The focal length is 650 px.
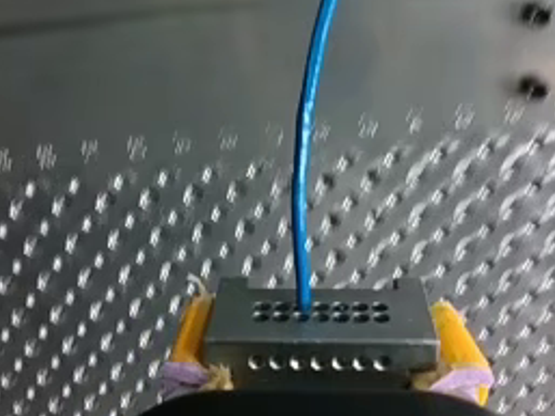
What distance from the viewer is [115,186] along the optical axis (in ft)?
0.963

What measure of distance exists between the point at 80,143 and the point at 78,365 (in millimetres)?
126

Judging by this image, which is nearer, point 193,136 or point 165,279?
point 193,136

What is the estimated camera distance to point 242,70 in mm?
265

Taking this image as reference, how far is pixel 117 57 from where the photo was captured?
0.267 metres

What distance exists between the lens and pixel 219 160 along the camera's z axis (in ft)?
0.932

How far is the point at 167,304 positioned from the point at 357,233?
101mm

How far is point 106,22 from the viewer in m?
0.261

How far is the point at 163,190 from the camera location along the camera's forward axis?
293 millimetres

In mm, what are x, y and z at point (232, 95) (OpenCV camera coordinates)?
(-19, -46, 270)

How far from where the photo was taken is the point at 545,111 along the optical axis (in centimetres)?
26.2

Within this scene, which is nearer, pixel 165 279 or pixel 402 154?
pixel 402 154

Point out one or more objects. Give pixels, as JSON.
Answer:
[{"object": "blue cable", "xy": [305, 164]}, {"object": "connector", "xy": [318, 335]}]

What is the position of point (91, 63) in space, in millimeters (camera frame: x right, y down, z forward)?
(-74, -58, 269)

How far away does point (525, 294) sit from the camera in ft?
0.997

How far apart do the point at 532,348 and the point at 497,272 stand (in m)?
0.050

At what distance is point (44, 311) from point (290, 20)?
0.188 metres

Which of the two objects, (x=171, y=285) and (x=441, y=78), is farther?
(x=171, y=285)
